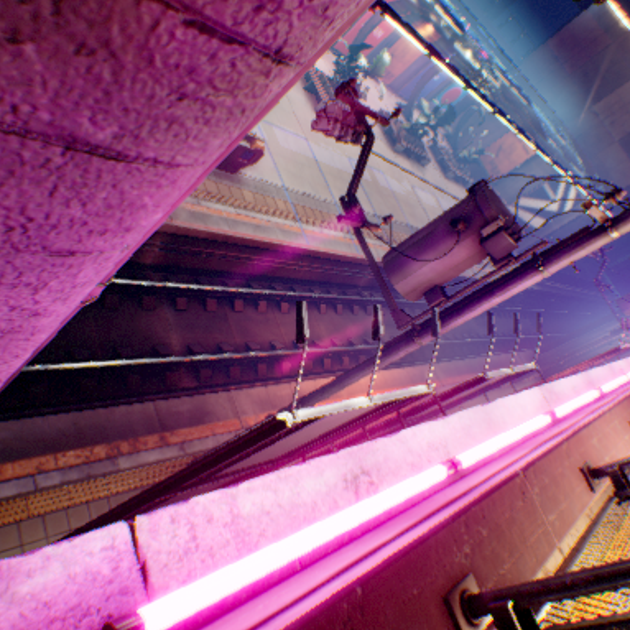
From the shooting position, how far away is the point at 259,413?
1208 cm

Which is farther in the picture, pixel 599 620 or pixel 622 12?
pixel 622 12

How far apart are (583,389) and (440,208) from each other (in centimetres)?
2333

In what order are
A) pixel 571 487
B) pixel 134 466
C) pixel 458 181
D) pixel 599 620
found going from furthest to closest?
pixel 458 181 → pixel 134 466 → pixel 571 487 → pixel 599 620

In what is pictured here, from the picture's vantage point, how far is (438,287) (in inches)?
277

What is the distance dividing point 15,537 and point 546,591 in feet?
25.4

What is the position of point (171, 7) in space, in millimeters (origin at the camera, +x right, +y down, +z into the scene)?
(-251, -542, 911)

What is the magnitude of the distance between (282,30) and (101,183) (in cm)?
55

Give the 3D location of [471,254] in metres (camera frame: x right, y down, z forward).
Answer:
(1.94, -0.77, 6.50)

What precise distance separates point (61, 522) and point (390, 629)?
7.59m

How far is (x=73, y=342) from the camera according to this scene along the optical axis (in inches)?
432

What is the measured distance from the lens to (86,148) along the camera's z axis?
1.14m

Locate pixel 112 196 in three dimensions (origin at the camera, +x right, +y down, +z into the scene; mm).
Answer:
(-512, -303, 1326)

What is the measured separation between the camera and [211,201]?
14.7 m

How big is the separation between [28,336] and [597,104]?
4175 cm

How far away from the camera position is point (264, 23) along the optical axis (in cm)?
103

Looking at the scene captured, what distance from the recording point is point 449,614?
2.20 m

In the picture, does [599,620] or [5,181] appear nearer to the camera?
[5,181]

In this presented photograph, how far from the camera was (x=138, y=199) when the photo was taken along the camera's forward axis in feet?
4.58

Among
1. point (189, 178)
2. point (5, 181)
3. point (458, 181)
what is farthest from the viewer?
point (458, 181)

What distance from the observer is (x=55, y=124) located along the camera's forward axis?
104cm

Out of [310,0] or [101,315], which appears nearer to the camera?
[310,0]

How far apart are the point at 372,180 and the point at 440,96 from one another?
57.5 ft
